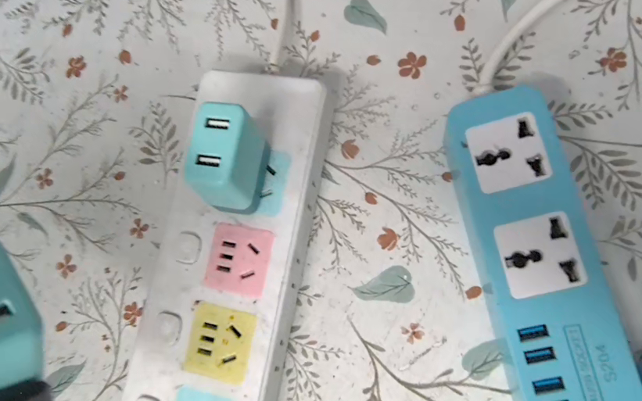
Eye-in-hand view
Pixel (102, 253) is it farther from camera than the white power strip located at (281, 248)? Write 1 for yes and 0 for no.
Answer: 1
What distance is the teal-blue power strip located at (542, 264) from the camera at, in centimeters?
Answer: Roughly 25.2 centimeters
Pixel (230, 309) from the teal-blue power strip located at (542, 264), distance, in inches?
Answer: Roughly 6.1 inches
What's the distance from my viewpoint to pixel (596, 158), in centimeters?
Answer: Roughly 29.0 centimeters
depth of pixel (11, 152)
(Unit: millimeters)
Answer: Roughly 364 millimeters
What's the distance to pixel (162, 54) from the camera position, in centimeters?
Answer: Roughly 36.1 centimeters
